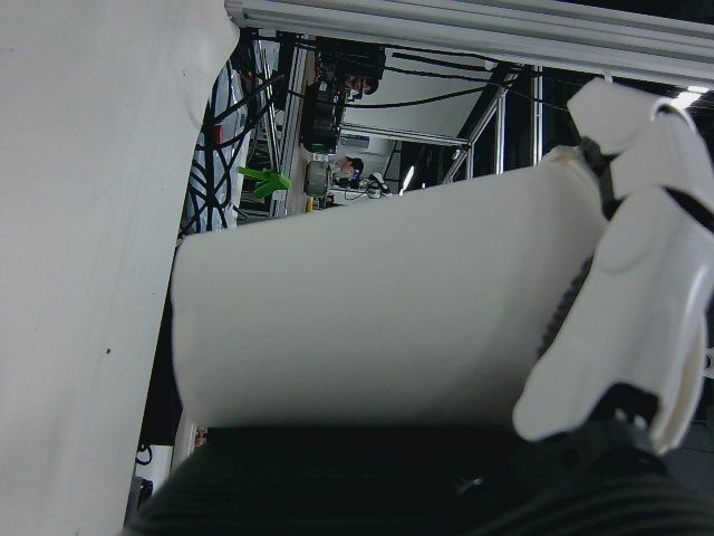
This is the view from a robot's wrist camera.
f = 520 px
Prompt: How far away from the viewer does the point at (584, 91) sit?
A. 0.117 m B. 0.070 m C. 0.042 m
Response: A

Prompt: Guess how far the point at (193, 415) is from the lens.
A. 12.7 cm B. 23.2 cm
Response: A

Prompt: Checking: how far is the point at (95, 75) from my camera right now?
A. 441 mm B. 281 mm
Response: B

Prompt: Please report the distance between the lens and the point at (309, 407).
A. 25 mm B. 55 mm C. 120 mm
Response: C

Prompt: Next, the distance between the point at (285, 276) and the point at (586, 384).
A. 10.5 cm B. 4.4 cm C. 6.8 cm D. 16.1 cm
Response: C

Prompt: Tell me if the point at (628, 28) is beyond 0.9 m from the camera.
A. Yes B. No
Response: B

